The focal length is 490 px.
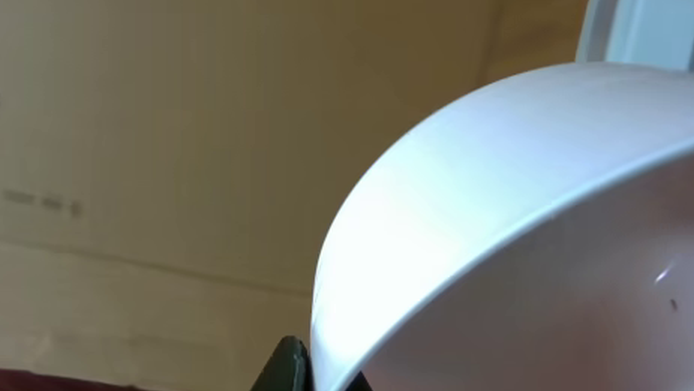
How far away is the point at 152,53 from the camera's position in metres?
0.509

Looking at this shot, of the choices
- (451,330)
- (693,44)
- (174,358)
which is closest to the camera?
(451,330)

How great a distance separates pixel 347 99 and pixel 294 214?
152 mm

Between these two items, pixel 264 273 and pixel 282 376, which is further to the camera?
pixel 264 273

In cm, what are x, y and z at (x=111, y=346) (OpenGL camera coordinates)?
(-27.0, -17.4, -54.0)

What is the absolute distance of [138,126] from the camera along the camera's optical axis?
51.6 centimetres

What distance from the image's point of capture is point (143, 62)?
508 mm

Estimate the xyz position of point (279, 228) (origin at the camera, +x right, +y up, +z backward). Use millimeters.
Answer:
(-82, -39, -583)

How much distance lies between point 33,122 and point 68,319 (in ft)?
0.720

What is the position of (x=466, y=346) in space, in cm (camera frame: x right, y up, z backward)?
(3.1, -4.0, -13.1)

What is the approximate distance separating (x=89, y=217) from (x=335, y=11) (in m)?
0.363

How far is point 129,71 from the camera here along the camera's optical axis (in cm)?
50.5

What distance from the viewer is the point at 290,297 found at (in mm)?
600

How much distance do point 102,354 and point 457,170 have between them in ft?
1.895

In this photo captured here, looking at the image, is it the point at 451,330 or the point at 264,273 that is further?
the point at 264,273

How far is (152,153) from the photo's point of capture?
52.4cm

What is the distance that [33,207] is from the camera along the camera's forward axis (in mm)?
494

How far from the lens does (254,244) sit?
576mm

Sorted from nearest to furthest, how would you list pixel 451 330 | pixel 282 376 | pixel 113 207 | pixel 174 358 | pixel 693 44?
1. pixel 282 376
2. pixel 451 330
3. pixel 693 44
4. pixel 113 207
5. pixel 174 358

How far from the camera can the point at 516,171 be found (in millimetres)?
70

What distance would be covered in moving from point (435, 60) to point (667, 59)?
1.008 feet

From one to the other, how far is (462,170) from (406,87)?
0.546 metres

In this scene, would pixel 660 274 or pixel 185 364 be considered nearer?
pixel 660 274
